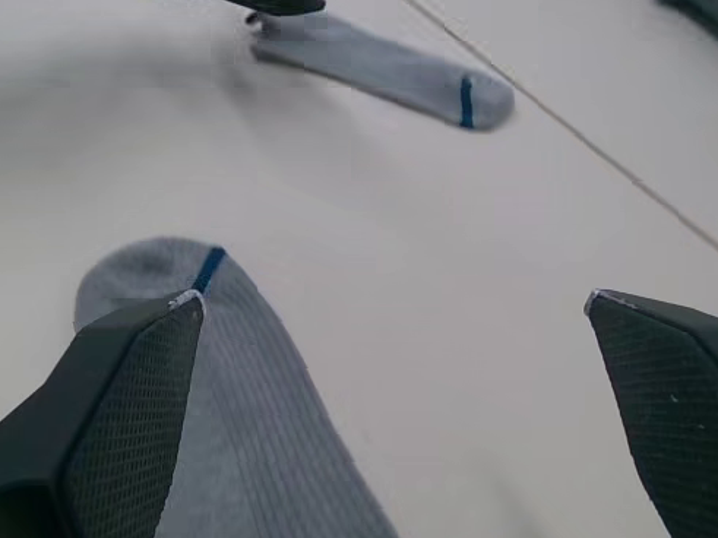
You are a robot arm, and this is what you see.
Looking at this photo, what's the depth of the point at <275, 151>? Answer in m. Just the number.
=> 0.340
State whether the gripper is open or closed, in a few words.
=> open, with jaws wide apart
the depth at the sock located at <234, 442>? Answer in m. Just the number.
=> 0.195
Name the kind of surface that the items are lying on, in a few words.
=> a plain white tabletop
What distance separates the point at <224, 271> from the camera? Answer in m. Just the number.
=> 0.256
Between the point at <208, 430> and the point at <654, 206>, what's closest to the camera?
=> point at <208, 430>
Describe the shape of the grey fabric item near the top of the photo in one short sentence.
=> It is a long, narrow strip with a rounded end.
